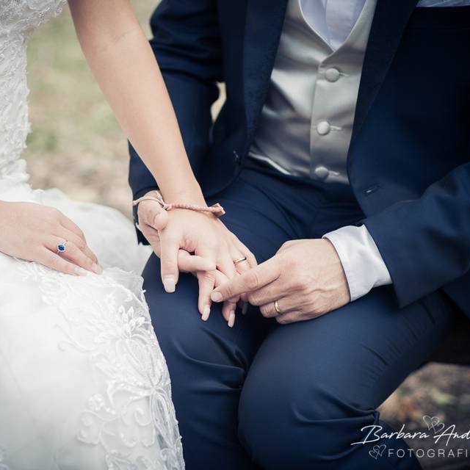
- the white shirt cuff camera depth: 104cm
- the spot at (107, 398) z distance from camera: 93cm
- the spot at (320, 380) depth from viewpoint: 102cm
